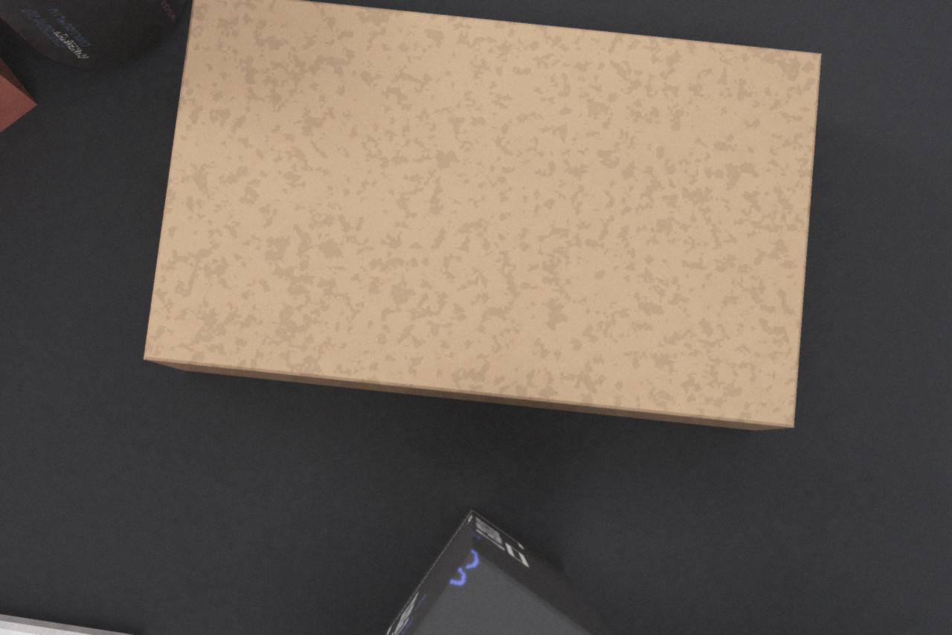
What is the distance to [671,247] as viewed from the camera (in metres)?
0.342

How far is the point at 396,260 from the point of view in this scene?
1.119ft

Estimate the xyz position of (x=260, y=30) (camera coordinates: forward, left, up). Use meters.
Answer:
(0.349, 0.064, 0.086)

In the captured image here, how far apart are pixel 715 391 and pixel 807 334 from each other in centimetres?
6.7

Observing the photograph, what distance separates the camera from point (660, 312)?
0.339 m

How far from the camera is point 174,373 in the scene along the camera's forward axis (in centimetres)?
38.5

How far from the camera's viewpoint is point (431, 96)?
1.137ft

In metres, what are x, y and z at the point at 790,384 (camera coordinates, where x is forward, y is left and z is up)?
(0.337, -0.091, -0.019)

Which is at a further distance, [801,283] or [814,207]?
[814,207]

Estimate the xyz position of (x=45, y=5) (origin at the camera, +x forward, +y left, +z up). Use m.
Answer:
(0.337, 0.124, 0.090)

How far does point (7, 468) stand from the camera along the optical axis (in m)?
0.382

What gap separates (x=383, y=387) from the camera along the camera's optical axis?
353 mm

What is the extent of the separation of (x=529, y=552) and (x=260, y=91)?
0.158m

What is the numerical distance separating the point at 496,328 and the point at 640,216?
0.054m

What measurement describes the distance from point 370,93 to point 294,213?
0.042 metres

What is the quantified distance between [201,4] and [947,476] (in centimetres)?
28.0

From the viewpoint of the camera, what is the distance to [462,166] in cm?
34.4

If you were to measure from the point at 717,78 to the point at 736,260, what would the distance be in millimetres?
55

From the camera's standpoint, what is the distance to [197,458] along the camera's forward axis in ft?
1.254

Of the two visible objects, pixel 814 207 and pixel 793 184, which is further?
pixel 814 207

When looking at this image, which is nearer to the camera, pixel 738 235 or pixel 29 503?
pixel 738 235
